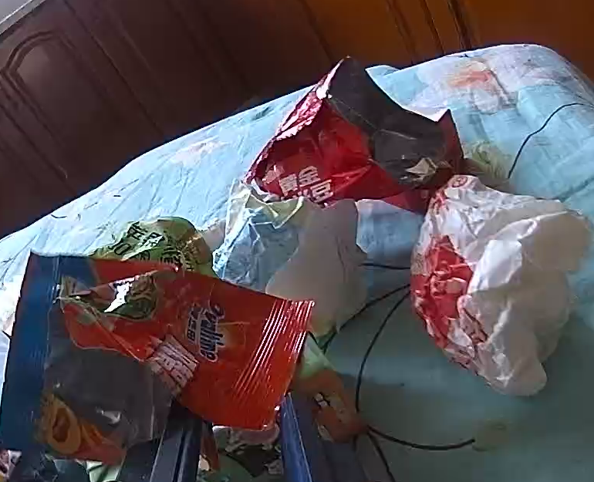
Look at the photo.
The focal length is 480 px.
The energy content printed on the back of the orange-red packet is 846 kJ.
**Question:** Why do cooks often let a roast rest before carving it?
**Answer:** Resting helps the meat hold on to its juices so that less liquid runs out when it is carved.

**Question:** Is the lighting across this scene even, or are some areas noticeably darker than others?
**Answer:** The lighting is uneven, with the background at the upper left noticeably darker than the cloth-covered surface.

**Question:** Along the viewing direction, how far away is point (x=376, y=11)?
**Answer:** 86.0 cm.

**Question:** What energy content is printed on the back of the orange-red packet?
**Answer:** The energy content printed on the back of the packet is 846 kJ.

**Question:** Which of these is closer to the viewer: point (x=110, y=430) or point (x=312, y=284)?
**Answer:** Point (x=110, y=430).

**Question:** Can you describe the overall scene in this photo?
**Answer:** Crumpled wrappers and bags in red, orange, green and white are scattered over a light blue, patterned cloth. Thin dark strands curve across the cloth, and dark brown panels stand behind it. An orange-red packet is in the foreground, close to the gripper at the bottom edge.

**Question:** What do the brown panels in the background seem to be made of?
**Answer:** Wood

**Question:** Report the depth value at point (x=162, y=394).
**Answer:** 9.6 cm.

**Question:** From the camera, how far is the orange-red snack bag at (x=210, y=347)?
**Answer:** 10.5 cm.

